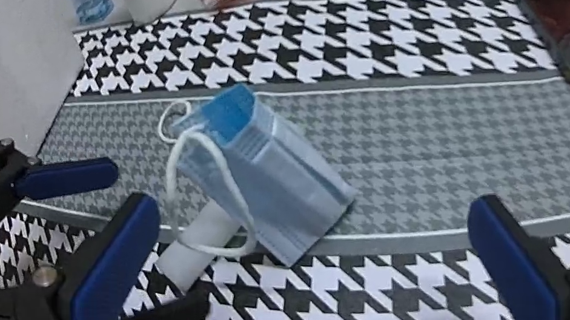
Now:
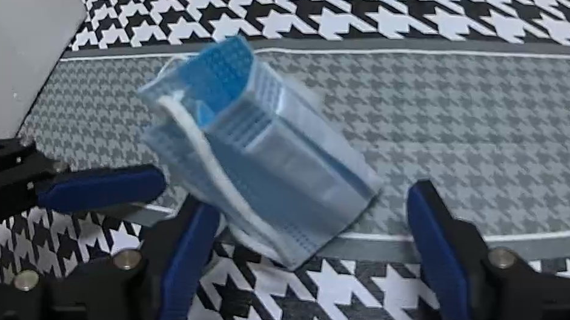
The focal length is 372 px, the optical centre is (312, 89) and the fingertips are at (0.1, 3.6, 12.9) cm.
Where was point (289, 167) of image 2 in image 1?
[281, 178]
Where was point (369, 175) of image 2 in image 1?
[345, 188]
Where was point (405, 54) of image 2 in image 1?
[370, 92]
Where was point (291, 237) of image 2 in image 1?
[287, 240]
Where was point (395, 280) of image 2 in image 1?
[372, 268]
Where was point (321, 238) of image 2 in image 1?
[310, 239]
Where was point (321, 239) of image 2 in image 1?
[310, 240]
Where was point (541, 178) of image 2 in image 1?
[487, 183]
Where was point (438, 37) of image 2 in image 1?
[397, 75]
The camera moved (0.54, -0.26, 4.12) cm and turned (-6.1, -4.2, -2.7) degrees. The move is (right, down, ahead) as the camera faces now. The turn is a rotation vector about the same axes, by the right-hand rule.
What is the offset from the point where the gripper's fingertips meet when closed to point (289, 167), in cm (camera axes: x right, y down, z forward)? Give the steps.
Same point in image 1: (281, 178)
Lens distortion: small
Corrected for the turn = (281, 178) rotated by (6.1, 4.2, 2.7) degrees = (306, 136)
Shift in y = 136 - 167 = -31 px
Pixels from centre = 136 - 89 = 47 px
Depth = (focal length * move down - pixels from centre * move ahead) / shift = (372 * (-0.26) - 47 * 4.12) / (-31) = (-96.72 - 193.64) / (-31) = -290.36 / (-31) = 9.4 cm
Right of the camera = (x - centre x) * depth / focal length = (289 - 312) * 9.4 / 372 = -0.6 cm
Down from the camera = (y - centre y) * depth / focal length = (167 - 89) * 9.4 / 372 = 2.0 cm
From the fingertips = (right, down, depth) - fingertips = (-0.6, 2.0, 9.4) - (0.1, 3.6, 12.9) = (-0.7, -1.6, -3.5) cm
Would closing now pinch that exact spot? no
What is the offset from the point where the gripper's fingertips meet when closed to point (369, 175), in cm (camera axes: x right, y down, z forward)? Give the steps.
Same point in image 1: (345, 188)
Lens distortion: small
Corrected for the turn = (345, 188) rotated by (6.1, 4.2, 2.7) degrees = (368, 149)
Shift in y = 149 - 175 = -26 px
Pixels from centre = 149 - 89 = 60 px
Depth = (focal length * move down - pixels from centre * move ahead) / shift = (372 * (-0.26) - 60 * 4.12) / (-26) = (-96.72 - 247.2) / (-26) = -343.92 / (-26) = 13.2 cm
Right of the camera = (x - centre x) * depth / focal length = (369 - 312) * 13.2 / 372 = 2.0 cm
Down from the camera = (y - centre y) * depth / focal length = (175 - 89) * 13.2 / 372 = 3.1 cm
From the fingertips = (right, down, depth) - fingertips = (2.0, 3.1, 13.2) - (0.1, 3.6, 12.9) = (1.9, -0.5, 0.3) cm
Would closing now pinch that exact spot? yes
